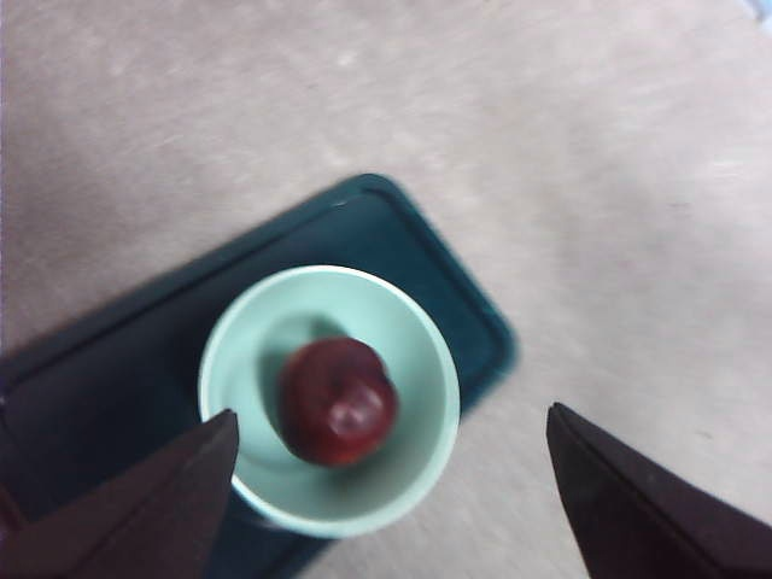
**Can you measure the green bowl @ (416, 484) to the dark tray @ (72, 399)?
[A] 9cm [B] 5cm [C] 17cm [D] 31cm**
C

**Tell me if the plum would slide into a 11cm opening without touching the sides.
[A] Yes [B] No**
A

**What is the distance between the camera and the dark tray?
[A] 26cm [B] 51cm [C] 99cm**
A

**Quick one: depth of the plum?
[A] 13cm [B] 48cm [C] 25cm**
C

